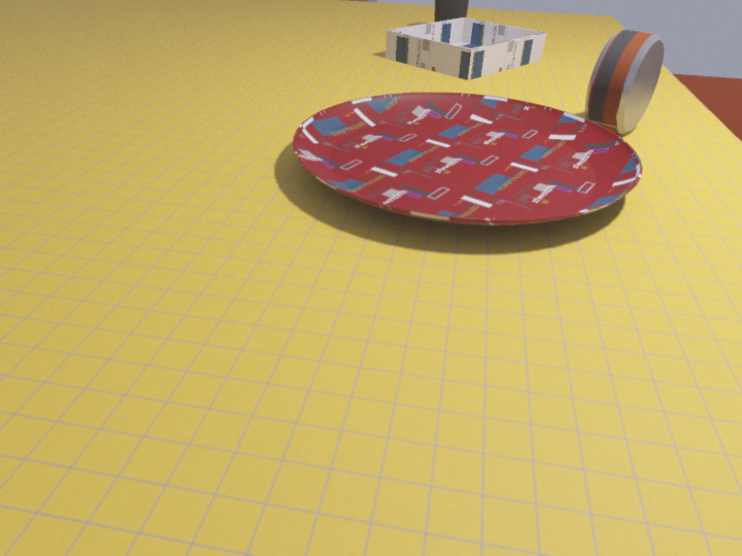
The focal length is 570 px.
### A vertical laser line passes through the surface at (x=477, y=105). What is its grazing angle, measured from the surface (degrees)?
58

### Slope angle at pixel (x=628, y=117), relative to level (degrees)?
89

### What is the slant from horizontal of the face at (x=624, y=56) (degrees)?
48

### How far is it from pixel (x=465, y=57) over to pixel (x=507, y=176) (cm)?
29

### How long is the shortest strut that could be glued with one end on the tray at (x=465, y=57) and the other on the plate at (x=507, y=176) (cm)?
13

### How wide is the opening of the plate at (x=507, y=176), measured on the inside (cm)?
25

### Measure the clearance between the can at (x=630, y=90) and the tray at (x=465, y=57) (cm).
17

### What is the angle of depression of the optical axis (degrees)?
34

